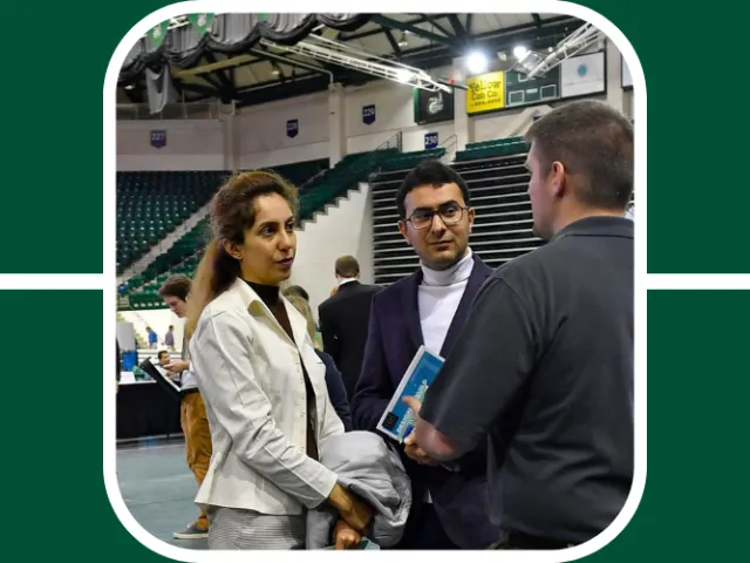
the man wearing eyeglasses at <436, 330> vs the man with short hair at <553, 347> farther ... man wearing eyeglasses
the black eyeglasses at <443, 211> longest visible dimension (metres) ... 0.14
